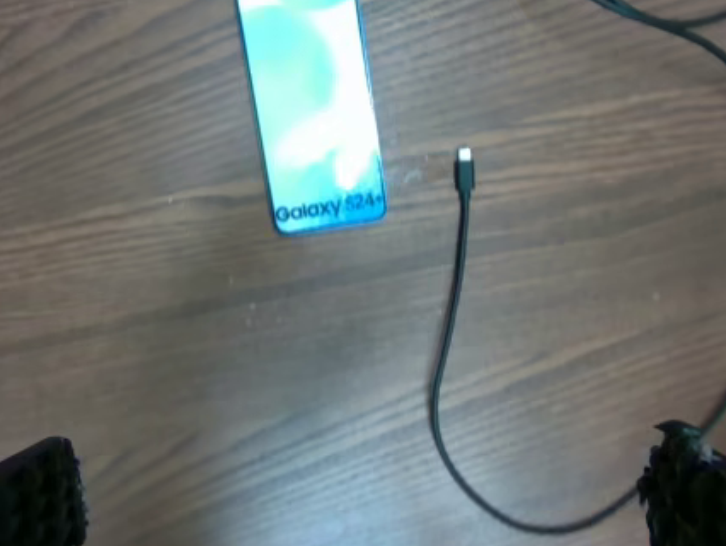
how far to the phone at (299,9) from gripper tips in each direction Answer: 1.2 inches left; 2.7 inches up; 12.0 inches forward
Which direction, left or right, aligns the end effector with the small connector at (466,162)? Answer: Right
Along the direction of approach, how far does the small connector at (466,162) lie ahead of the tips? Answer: 11.4 inches
